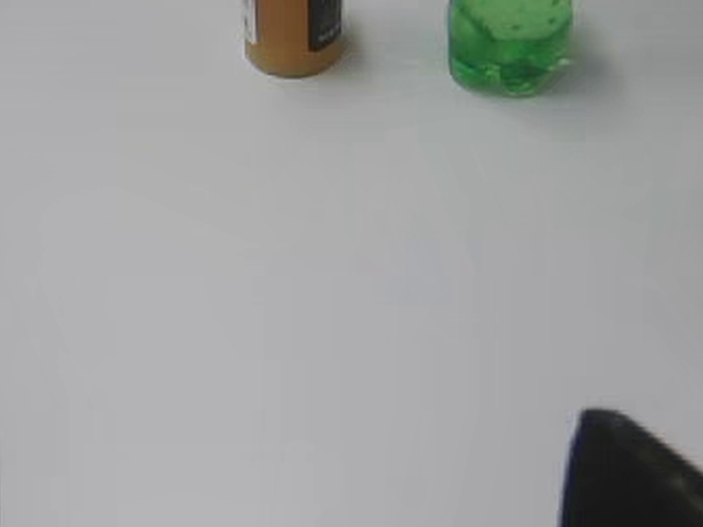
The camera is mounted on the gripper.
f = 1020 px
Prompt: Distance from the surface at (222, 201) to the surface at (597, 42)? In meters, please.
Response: approx 0.214m

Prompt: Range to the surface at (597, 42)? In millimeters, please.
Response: Looks like 524mm.

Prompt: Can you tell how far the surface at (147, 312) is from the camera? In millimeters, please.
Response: It's about 398mm away.

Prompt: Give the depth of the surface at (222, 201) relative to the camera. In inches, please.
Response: Around 17.3in.

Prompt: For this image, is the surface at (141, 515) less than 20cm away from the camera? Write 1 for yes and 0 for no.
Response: 0

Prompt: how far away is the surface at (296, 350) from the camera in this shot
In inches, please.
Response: Looks like 15.4in.

